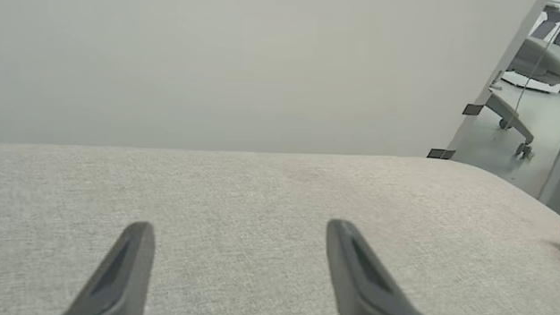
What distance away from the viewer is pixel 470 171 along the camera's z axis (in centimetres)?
61.6

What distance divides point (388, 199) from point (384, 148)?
38.7 centimetres

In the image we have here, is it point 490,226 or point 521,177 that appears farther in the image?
point 521,177

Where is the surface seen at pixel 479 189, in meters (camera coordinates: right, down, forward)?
(0.234, 0.038, 0.543)

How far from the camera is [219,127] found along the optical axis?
0.64 meters

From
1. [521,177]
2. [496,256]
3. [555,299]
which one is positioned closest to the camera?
[555,299]

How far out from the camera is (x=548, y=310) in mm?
341

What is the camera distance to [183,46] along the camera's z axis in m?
0.56

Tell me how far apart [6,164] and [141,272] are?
0.850ft

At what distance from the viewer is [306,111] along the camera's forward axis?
69.0 cm

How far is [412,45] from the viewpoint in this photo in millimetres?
705

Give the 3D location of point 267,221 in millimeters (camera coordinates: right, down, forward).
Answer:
(-9, 46, 316)

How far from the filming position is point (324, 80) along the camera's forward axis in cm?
67.3

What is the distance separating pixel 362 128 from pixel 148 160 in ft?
1.54

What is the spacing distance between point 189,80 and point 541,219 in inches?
17.86

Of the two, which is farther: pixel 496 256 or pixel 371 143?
pixel 371 143

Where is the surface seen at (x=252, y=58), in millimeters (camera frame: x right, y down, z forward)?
(-37, -133, 607)

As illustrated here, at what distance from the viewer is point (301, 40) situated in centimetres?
62.4

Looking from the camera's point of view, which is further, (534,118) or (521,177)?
(534,118)

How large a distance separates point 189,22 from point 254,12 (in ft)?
0.28

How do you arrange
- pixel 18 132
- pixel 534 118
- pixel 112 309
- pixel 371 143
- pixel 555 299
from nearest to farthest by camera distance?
pixel 112 309 < pixel 555 299 < pixel 18 132 < pixel 371 143 < pixel 534 118

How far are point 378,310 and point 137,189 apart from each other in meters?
0.25

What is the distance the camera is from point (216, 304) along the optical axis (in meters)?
0.23
